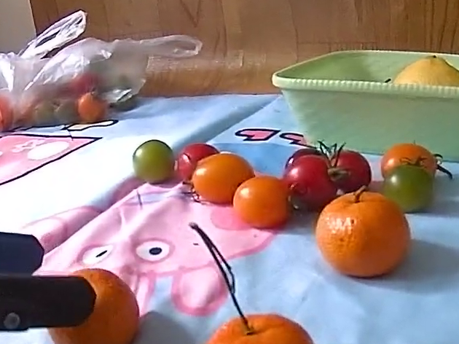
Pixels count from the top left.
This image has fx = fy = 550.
Query: Checking: how far is the light green basket from my camera right now?
A: 0.35 m
B: 0.63 m
C: 1.11 m
Result: A
Query: Checking: how far is the orange tomato located at (261, 200) from my camera right now?
A: 0.28 m
B: 0.41 m
Result: A
Query: How wide is the orange tomato located at (261, 200) where the fingers would close on it?
A: 0.01 m
B: 0.03 m
Result: B
